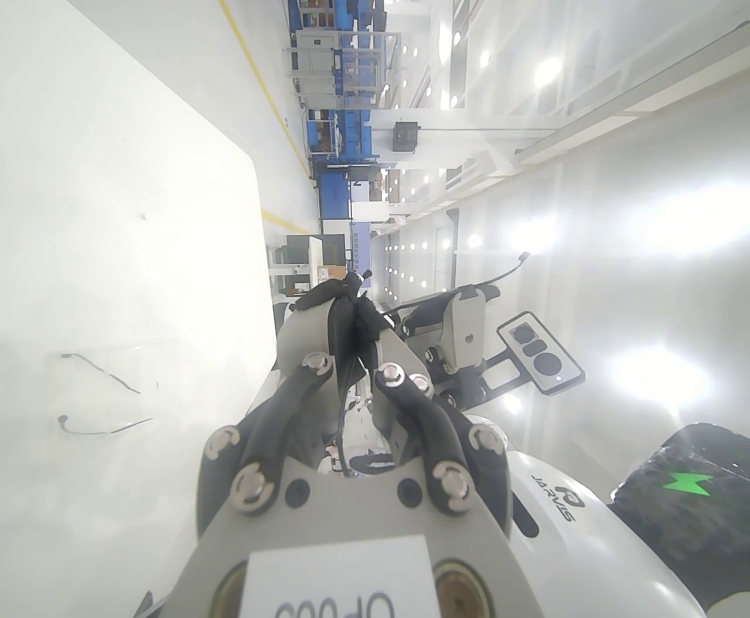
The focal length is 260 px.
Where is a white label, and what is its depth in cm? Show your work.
Location: (384, 578)
Opposite edges: (246, 576), (432, 576)
Size in the image = 432 - 246 = 186 px
Physical size ≈ 3.3 cm
Depth = focal length · physical size / size in the image = 260 · 3.3 / 186 = 4.6 cm
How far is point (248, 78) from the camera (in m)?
2.613
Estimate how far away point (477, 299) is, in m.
0.142
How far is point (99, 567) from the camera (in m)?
0.241
